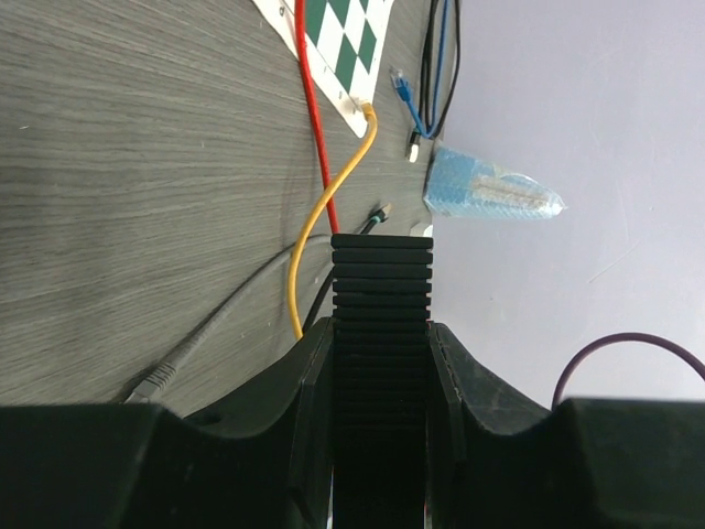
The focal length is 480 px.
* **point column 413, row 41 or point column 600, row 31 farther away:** Point column 600, row 31
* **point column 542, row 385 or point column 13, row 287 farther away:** Point column 542, row 385
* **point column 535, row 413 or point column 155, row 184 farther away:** Point column 155, row 184
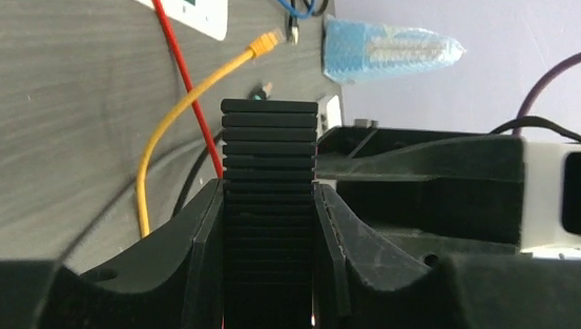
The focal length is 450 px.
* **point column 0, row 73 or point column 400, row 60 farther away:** Point column 400, row 60
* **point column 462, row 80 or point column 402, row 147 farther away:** Point column 462, row 80
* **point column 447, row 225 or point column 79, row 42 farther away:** Point column 79, row 42
